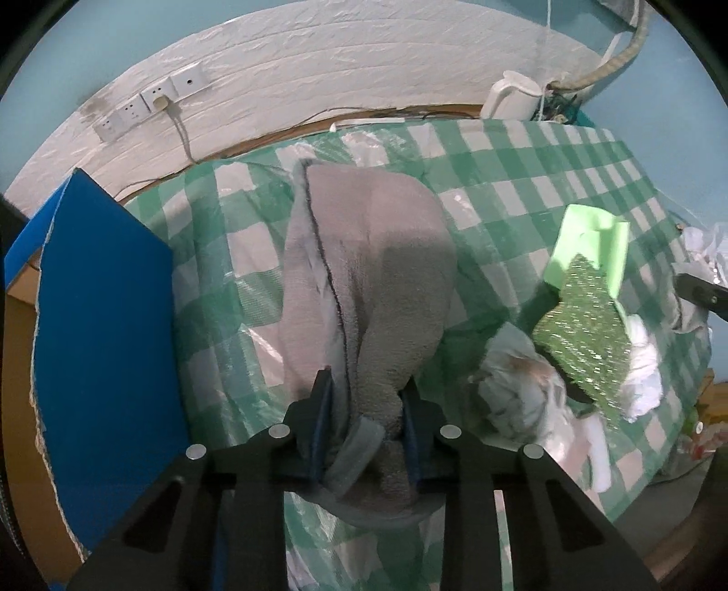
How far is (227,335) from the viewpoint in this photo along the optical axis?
0.496ft

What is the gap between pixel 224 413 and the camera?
14.2 cm

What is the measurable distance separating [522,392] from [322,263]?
0.122 metres

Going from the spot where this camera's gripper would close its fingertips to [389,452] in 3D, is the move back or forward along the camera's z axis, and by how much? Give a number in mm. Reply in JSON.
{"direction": "back", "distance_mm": 36}

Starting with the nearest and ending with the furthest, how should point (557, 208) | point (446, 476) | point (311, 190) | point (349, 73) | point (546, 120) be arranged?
1. point (446, 476)
2. point (311, 190)
3. point (557, 208)
4. point (349, 73)
5. point (546, 120)

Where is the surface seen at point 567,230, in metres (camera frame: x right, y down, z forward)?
(0.196, -0.072, 0.207)

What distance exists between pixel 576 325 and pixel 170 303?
0.862 ft

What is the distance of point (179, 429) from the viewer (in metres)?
0.136

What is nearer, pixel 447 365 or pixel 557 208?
pixel 447 365

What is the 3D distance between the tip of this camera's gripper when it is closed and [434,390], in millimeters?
58

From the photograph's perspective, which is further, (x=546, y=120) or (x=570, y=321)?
(x=546, y=120)

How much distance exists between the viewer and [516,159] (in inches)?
8.49

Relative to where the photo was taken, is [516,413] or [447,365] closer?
[516,413]

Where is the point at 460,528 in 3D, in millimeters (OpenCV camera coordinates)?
(21, 48, 43)

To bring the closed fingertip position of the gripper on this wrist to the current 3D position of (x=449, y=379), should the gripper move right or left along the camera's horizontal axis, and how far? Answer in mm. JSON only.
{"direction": "right", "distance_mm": 55}

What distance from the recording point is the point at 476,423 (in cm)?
15.8

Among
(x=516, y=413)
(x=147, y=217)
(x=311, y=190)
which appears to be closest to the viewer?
(x=516, y=413)

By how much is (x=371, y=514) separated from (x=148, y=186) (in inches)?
38.30

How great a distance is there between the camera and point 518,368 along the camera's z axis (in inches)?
5.02

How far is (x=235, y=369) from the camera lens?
14.7cm

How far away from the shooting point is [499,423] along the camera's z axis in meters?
0.136

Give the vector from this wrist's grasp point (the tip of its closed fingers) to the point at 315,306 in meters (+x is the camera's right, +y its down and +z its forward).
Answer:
(-0.022, -0.035, 0.003)

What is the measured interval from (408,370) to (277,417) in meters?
0.080

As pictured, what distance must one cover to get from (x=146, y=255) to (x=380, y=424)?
176mm

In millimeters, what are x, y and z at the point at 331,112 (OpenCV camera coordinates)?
(-87, -548, 648)

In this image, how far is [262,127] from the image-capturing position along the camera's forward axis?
62.5 centimetres

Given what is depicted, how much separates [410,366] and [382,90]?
2.628 ft
